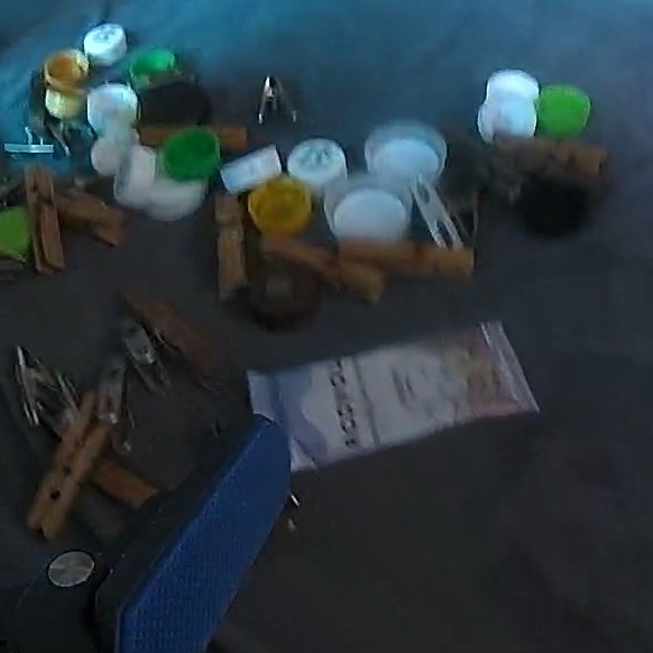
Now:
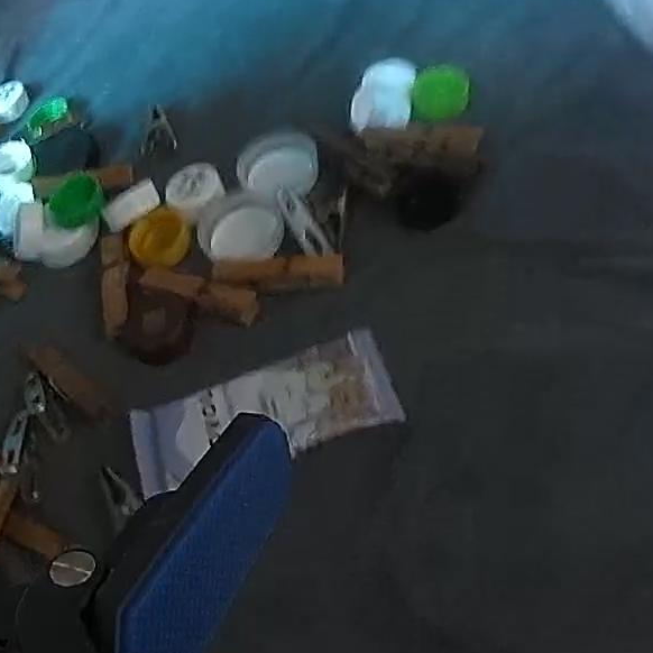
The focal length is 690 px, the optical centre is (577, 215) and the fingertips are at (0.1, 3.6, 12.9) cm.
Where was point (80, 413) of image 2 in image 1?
[187, 368]
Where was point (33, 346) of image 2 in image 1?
[134, 293]
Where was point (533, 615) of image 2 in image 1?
out of view
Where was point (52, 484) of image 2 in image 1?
[148, 436]
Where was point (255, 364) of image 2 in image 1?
[384, 342]
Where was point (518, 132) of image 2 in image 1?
[639, 159]
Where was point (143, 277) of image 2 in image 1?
[262, 242]
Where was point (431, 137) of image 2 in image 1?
[558, 150]
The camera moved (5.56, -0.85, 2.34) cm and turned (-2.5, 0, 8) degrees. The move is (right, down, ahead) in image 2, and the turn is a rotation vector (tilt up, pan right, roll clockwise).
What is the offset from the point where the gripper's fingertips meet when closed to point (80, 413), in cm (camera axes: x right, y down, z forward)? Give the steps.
In image 1: (187, 368)
Lens distortion: too large to triangulate
Depth by eye ≈ 21.8 cm
Right of the camera ≈ -20.2 cm
Down from the camera ≈ 8.0 cm
Offset = (right, down, depth) − fingertips = (-20.2, 8.0, 21.8) − (0.1, 3.6, 12.9) = (-20.3, 4.4, 8.9) cm
Is that point where the fingertips would close? no
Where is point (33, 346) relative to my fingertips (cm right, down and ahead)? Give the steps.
In image 1: (134, 293)
Lens distortion: too large to triangulate
Depth by eye ≈ 23.5 cm
Right of the camera ≈ -24.5 cm
Down from the camera ≈ 5.9 cm
Offset = (right, down, depth) − fingertips = (-24.5, 5.9, 23.5) − (0.1, 3.6, 12.9) = (-24.6, 2.3, 10.6) cm
Is that point where the fingertips would close? no
